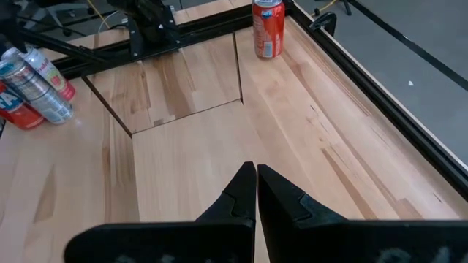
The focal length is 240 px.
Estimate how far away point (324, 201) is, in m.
0.35
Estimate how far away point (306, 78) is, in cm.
49.9
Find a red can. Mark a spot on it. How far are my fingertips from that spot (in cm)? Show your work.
Where the fingertips would meet: pixel (261, 171), depth ≈ 10.9 cm
Red can: pixel (268, 50), depth ≈ 52.2 cm
Ahead = object depth - fingertip depth = 52.2 - 10.9 = 41.3 cm
Right of the fingertips ≈ 5.6 cm
Down from the fingertips ≈ -19.6 cm
Straight-line distance = sqrt(ahead^2 + right^2 + down^2) = sqrt(41.3^2 + 5.6^2 + (-19.6)^2) = 46.1 cm
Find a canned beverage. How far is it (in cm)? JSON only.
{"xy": [34, 58], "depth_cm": 44.6}
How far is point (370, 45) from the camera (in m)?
1.84
